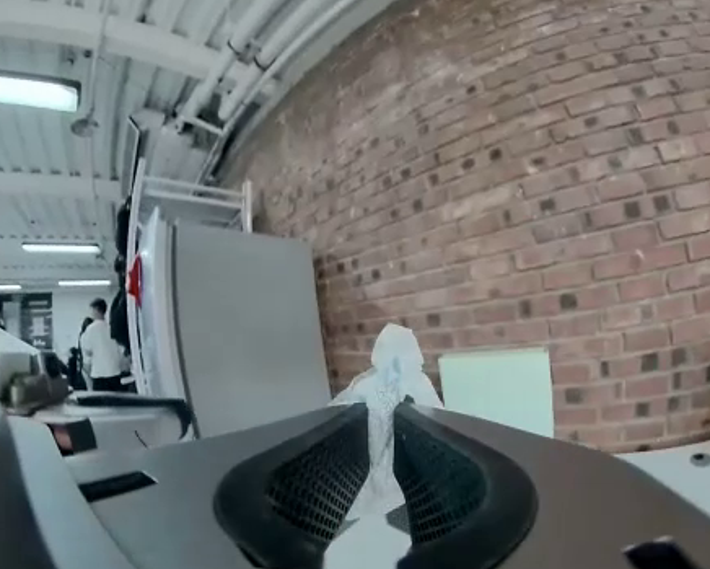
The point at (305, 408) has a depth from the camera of 78.8 cm.
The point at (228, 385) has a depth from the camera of 61.8 cm.
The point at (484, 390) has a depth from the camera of 46.1 cm.
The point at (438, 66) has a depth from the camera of 61.6 cm.
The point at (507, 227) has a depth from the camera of 53.0 cm.
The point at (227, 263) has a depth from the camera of 67.9 cm.
